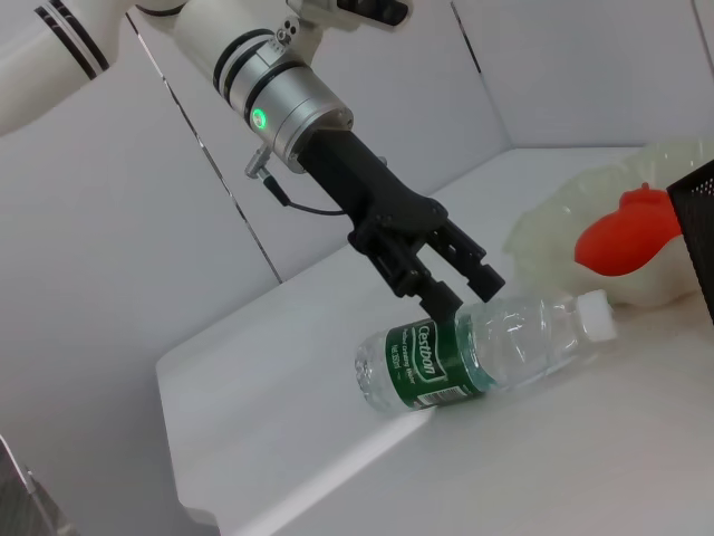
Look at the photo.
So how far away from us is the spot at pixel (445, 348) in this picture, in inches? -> 17.5 in from the camera.
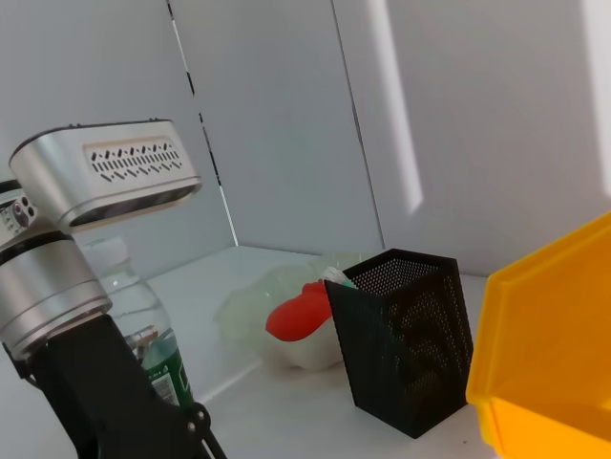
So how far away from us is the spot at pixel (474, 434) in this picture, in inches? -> 15.7 in from the camera.
